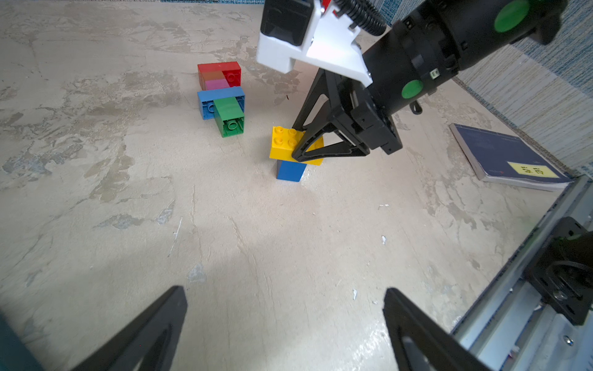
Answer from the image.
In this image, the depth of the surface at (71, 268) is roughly 183 millimeters.
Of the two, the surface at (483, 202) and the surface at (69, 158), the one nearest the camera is the surface at (69, 158).
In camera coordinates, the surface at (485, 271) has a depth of 274 millimeters.
